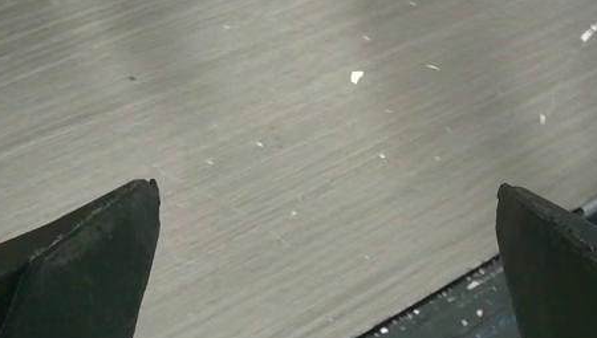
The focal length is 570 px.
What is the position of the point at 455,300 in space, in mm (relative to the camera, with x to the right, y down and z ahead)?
(131, 109, 478)

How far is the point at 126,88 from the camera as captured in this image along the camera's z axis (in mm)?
341

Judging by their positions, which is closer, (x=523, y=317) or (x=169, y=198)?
(x=523, y=317)

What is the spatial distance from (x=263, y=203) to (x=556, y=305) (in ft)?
0.956

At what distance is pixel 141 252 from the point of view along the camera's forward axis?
0.466 ft

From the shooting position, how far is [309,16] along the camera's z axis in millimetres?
373

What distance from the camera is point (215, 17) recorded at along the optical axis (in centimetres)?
35.1

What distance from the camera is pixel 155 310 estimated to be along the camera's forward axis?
38.0 centimetres

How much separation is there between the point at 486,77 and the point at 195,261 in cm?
25.9

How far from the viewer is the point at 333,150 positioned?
403 millimetres

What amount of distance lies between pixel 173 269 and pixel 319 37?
0.178 metres

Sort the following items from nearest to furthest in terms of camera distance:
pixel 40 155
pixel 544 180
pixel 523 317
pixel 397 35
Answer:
pixel 523 317
pixel 40 155
pixel 397 35
pixel 544 180

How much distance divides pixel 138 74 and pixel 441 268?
0.918 feet

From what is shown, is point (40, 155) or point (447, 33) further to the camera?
point (447, 33)

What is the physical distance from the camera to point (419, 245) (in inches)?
17.78

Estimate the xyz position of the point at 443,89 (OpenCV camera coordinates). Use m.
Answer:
(0.111, -0.061, 0.428)

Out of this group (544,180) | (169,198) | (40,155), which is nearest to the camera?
(40,155)

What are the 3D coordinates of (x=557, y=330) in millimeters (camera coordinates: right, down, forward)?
(50, 31, 109)

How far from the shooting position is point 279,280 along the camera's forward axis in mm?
410

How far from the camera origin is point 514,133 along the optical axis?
465 mm

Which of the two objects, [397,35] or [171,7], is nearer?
[171,7]

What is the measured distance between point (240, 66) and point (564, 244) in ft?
0.933

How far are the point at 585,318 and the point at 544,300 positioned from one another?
0.019 metres
